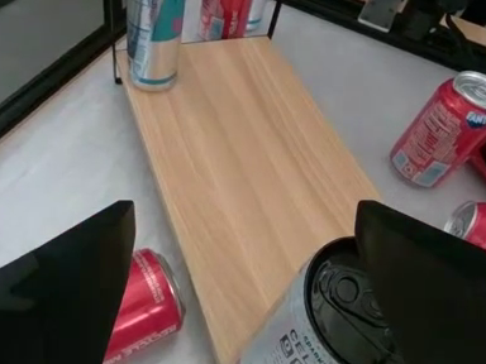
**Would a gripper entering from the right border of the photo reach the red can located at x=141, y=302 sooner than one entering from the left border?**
no

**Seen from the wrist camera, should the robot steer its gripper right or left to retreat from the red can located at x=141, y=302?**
right

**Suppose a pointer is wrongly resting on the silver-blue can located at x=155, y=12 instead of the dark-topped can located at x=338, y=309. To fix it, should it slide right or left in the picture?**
right

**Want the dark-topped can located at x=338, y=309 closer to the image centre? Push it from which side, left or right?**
right

